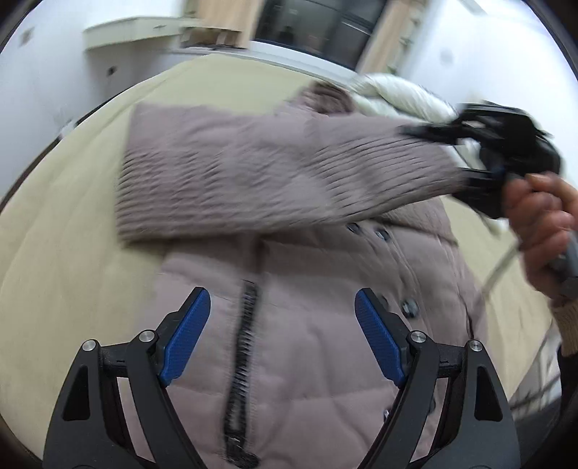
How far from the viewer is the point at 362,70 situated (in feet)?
7.651

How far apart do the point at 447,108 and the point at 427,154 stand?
82.4 cm

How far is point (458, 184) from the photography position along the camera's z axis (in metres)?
0.140

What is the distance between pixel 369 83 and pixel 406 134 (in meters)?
0.874

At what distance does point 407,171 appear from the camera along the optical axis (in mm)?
152

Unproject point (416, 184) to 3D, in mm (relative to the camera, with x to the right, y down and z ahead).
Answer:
(102, -39, 148)

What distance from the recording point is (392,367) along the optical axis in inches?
2.38

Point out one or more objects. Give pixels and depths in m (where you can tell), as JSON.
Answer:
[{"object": "beige bed", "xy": [61, 260]}, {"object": "white desk", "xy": [141, 32]}, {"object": "dark window", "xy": [314, 25]}, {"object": "large mauve quilted coat", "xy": [307, 346]}, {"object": "white duvet", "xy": [401, 97], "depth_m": 0.705}]

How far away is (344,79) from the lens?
95.33 inches

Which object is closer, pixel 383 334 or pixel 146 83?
pixel 383 334

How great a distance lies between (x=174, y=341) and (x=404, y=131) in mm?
222

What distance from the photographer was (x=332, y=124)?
194 millimetres

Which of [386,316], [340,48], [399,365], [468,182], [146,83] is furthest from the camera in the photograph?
[340,48]

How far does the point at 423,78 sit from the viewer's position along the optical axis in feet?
5.761

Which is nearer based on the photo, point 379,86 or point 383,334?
point 383,334

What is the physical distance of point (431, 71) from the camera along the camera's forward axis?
1.653 meters

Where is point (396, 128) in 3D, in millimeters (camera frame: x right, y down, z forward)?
(104, -98, 171)

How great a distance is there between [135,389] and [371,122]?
0.791ft
